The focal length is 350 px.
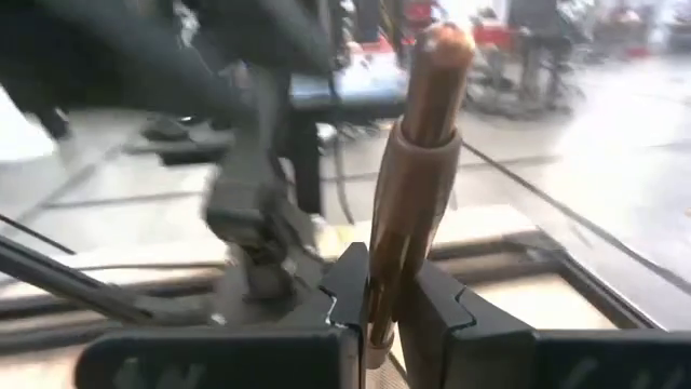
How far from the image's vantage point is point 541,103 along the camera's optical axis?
429.1 cm

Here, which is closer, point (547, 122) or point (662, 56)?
point (547, 122)

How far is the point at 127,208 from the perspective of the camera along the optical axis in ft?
8.455

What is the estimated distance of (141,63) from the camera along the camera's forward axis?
0.108 m

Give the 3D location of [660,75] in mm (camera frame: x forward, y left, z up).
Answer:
(4386, -3959, 1532)

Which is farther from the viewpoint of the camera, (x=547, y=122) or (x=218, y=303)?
(x=547, y=122)

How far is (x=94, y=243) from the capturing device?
216.6cm

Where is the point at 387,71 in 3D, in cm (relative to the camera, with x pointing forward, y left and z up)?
(88.2, -10.2, 31.3)

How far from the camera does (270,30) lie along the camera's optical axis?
13.1 centimetres

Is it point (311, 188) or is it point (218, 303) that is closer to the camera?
point (218, 303)

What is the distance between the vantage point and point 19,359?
1.160ft

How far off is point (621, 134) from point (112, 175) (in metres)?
4.870

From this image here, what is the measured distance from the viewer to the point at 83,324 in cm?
37.3

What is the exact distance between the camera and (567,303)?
1.311 feet

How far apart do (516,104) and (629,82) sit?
1.621 m

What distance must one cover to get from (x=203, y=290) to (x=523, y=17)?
4.825 metres

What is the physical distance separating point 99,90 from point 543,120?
468.5cm
